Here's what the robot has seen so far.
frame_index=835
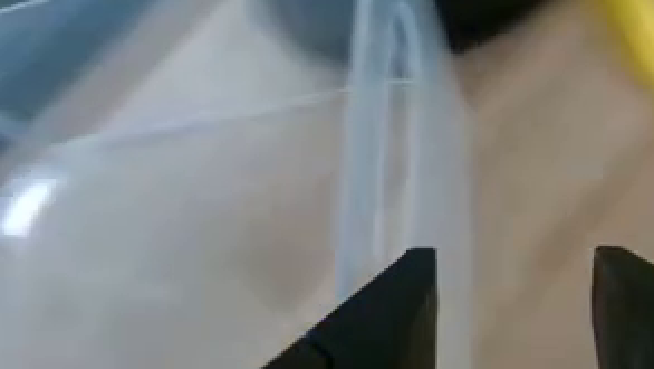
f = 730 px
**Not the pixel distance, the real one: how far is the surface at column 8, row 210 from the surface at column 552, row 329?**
approx 183 millimeters

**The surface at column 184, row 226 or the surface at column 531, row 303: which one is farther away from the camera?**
The surface at column 184, row 226 is farther.

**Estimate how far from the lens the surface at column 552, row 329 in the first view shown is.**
Depth: 148 millimeters.

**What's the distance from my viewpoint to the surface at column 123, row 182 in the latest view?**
236 millimeters.

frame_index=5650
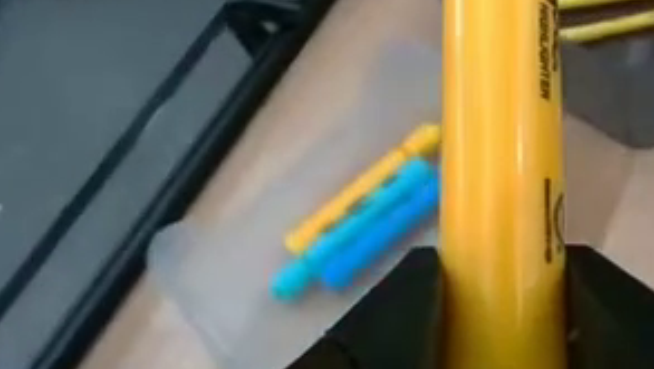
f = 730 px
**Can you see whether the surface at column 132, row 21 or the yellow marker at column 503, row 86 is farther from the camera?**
That's the surface at column 132, row 21.

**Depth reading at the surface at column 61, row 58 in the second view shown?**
Close to 2455 millimeters.

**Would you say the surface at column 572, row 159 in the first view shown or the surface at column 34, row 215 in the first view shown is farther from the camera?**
Looks like the surface at column 34, row 215 in the first view shown.

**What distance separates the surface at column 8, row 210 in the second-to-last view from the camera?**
251 millimeters.

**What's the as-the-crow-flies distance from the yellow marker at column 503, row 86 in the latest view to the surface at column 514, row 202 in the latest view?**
18 millimeters or so.

